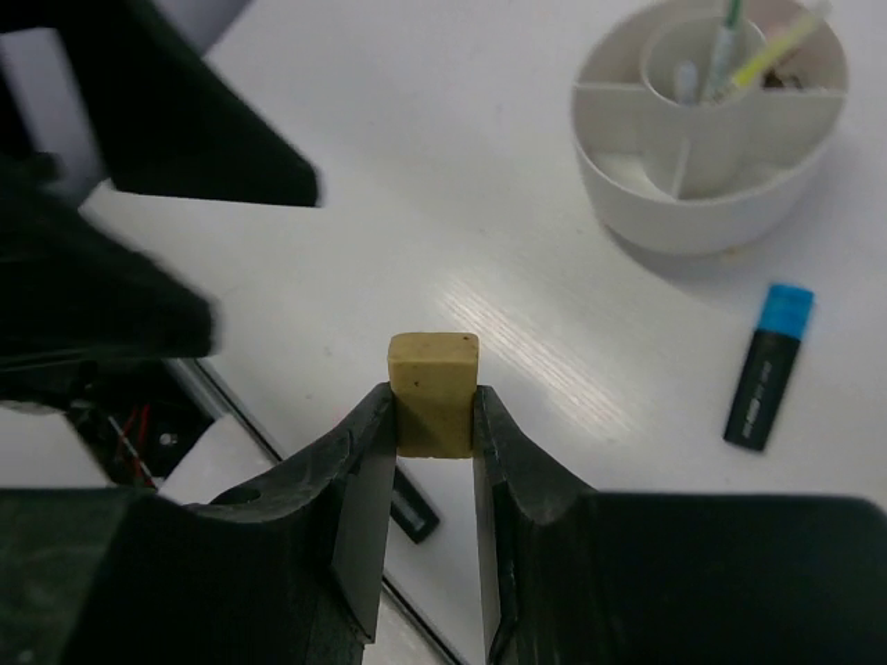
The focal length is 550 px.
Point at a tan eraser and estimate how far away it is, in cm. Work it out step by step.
Pixel: (433, 366)
Endpoints: (395, 395), (473, 395)
Apparent size = 473 − 395 = 78 px
Real size ≈ 1.9 cm
Depth = focal length × real size ÷ apparent size = 550 × 1.9 ÷ 78 = 13.4 cm
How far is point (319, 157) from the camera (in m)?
0.519
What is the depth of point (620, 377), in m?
0.368
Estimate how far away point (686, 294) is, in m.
0.370
